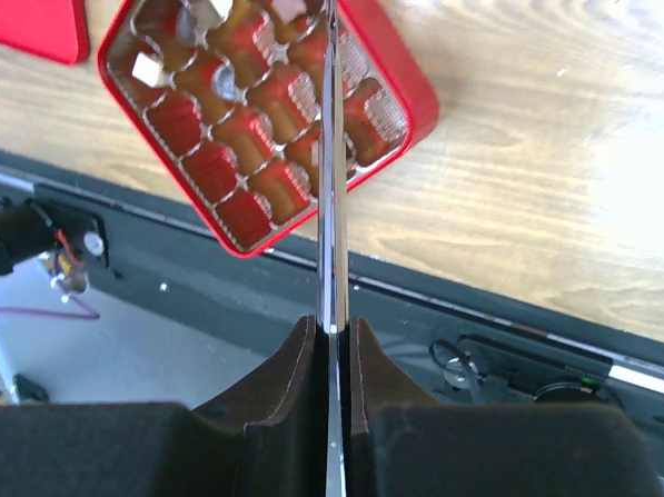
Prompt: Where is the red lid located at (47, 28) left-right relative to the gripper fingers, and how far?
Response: left 0.267 m

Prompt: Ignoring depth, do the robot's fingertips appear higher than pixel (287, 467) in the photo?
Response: yes

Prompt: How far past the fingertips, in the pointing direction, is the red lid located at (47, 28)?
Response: approx. 0.337 m

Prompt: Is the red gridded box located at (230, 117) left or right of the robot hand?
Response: left

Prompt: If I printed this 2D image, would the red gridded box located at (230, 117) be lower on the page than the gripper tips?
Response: no

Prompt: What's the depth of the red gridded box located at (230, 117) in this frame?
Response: approx. 0.320 m

